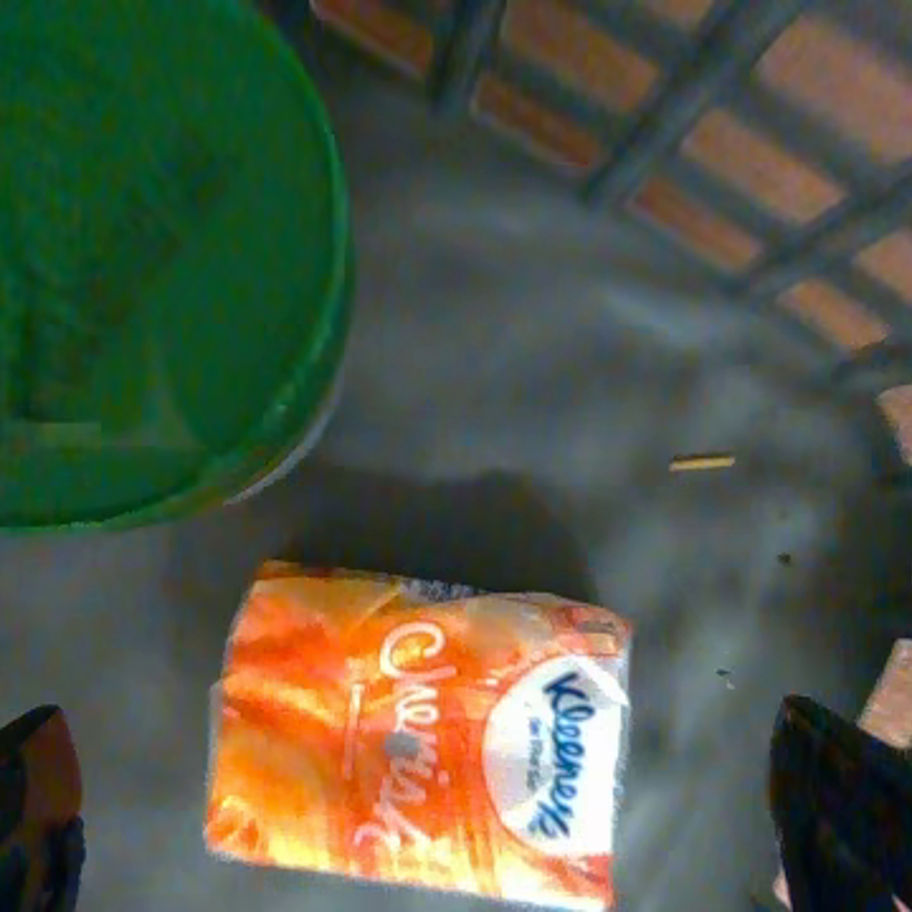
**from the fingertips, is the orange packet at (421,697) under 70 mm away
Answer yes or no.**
Yes.

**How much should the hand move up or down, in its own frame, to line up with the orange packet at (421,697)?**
Down by 30 mm.

